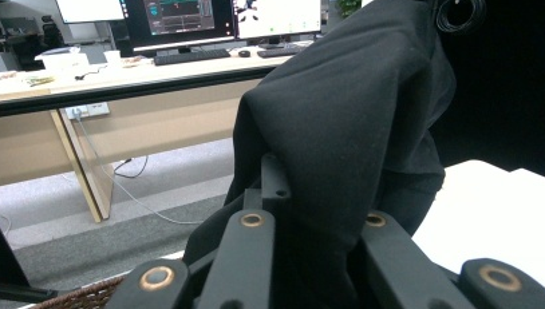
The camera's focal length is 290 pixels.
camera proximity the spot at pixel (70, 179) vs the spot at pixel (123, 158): the spot at pixel (123, 158)
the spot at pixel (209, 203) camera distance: 1.68 metres
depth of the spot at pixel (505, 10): 1.08 metres
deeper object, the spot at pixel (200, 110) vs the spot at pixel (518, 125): the spot at pixel (200, 110)
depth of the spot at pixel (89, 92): 0.88 metres
